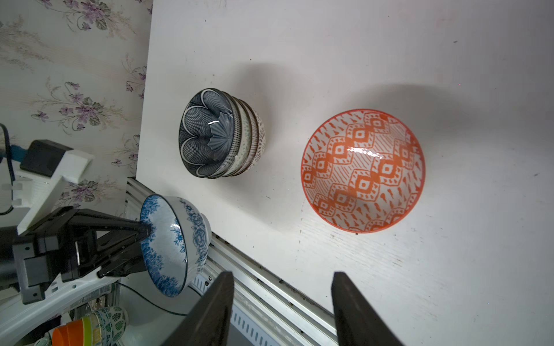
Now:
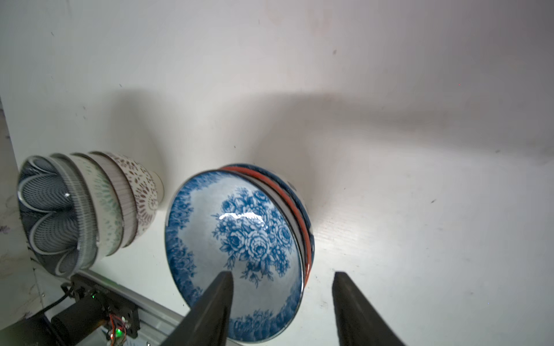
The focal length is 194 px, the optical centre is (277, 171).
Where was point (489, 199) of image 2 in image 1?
out of view
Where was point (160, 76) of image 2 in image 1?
[288, 54]
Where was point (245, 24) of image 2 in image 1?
[375, 20]
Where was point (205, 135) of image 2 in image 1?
[315, 103]
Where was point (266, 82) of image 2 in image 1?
[384, 64]
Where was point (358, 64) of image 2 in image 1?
[475, 55]
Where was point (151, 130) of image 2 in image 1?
[266, 95]
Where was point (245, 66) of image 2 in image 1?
[367, 51]
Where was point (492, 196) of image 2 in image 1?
out of view
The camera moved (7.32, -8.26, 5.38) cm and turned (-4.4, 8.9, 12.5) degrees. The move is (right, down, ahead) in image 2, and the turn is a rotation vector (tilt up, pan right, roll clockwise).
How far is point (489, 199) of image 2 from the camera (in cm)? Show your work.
Match in image 1: out of view, so can't triangulate
Estimated depth ≈ 14.6 cm
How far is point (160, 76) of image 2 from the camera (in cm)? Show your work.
Match in image 1: (288, 54)
Lens distortion: small, but non-square pixels can throw off triangulation
Estimated depth ≈ 23.8 cm
